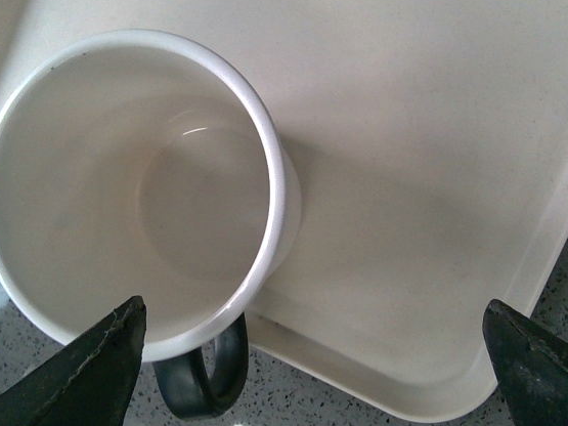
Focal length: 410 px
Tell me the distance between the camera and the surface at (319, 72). 193 millimeters
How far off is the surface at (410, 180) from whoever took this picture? 186 millimeters
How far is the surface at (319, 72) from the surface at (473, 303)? 127 millimeters
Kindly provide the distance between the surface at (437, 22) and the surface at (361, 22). 34 millimeters
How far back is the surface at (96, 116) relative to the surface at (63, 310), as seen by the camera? 20 millimeters
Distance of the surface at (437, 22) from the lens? 187 millimeters
